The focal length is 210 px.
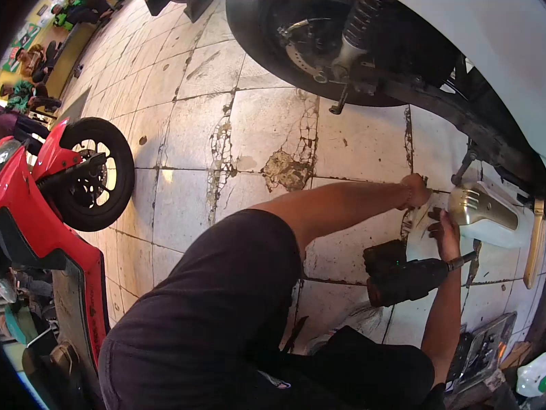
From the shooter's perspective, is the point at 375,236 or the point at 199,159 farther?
the point at 199,159

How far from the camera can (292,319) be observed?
61.2 cm

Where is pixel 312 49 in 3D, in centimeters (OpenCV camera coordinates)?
(7.1, -30.3, 32.4)

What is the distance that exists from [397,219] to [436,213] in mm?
122

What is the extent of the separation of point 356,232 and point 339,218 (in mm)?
321

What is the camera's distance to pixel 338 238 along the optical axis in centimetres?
56.9

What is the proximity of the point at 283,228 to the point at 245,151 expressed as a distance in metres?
0.486

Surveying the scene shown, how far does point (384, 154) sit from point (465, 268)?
0.489 m

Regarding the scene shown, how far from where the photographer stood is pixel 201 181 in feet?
2.283

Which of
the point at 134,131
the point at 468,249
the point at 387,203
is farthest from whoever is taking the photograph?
the point at 134,131

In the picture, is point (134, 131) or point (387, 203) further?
point (134, 131)

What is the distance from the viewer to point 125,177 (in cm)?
73.2

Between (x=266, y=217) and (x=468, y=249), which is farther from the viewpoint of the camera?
(x=468, y=249)

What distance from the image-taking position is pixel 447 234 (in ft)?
1.196

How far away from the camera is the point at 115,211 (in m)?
0.716

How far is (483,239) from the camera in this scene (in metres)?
0.428

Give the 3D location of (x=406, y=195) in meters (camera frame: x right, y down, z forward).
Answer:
(0.254, -0.018, 0.344)

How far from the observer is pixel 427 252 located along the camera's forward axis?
0.487 meters

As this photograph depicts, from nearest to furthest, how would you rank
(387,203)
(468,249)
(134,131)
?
1. (387,203)
2. (468,249)
3. (134,131)

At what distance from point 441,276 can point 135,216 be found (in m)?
1.057

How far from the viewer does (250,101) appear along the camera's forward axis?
65.9 cm

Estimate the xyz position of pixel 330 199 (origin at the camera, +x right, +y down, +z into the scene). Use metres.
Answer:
(0.074, -0.007, 0.264)

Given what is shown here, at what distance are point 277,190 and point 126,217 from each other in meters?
0.741
